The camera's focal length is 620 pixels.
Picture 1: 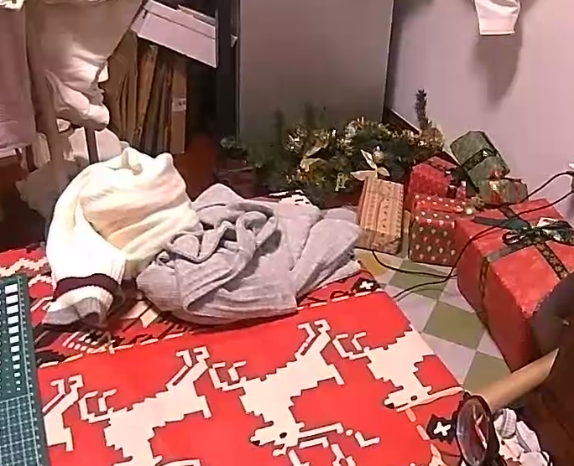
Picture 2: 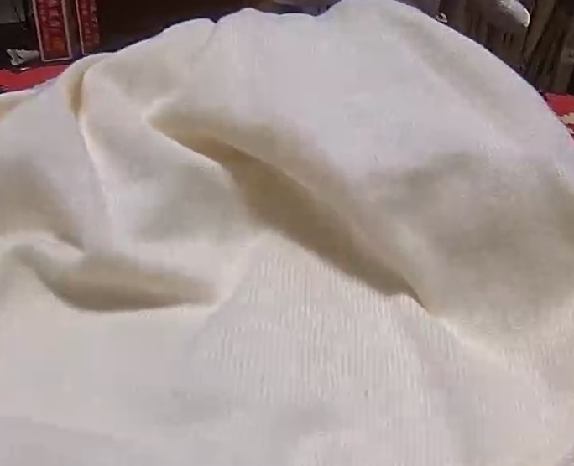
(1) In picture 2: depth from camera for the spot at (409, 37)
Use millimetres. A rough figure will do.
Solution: 254
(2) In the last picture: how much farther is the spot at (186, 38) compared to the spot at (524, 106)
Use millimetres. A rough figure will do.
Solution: 45
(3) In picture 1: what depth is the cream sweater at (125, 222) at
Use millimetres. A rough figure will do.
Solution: 632
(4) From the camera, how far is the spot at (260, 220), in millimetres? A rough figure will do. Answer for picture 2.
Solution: 219
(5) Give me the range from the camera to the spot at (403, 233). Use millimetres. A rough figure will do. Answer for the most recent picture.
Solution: 197
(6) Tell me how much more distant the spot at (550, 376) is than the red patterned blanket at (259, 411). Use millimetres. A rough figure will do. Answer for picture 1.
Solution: 597
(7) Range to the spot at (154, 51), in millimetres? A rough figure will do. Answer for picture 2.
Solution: 259
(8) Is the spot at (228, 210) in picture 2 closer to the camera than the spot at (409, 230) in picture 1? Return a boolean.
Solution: True
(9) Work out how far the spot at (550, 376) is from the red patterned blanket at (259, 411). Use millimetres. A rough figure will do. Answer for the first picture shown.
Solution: 820
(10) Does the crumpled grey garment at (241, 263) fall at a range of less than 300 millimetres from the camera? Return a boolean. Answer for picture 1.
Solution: False
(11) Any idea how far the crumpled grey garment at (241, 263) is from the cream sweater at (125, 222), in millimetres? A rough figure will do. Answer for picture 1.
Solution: 128
